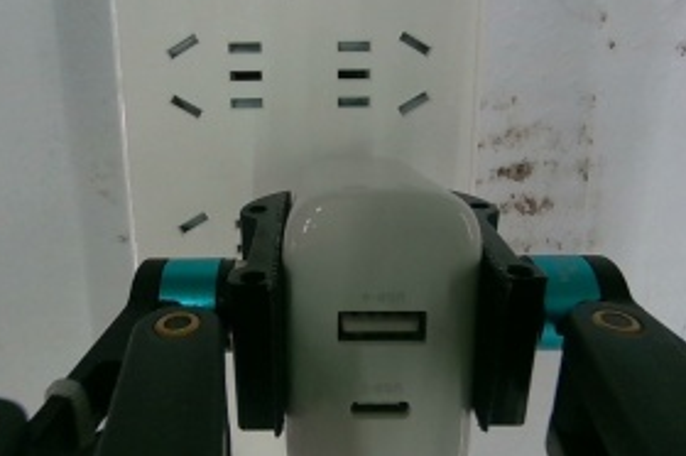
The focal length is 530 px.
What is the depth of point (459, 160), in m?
0.13
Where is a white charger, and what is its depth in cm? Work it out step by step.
Pixel: (383, 239)
Opposite edges: (290, 328), (471, 328)
Size in pixels = 471 - 290 = 181 px
Real size ≈ 2.8 cm
Distance = focal length · real size / size in pixels = 530 · 2.8 / 181 = 8.2 cm
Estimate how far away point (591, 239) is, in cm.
16.6
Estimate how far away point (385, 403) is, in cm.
8.4
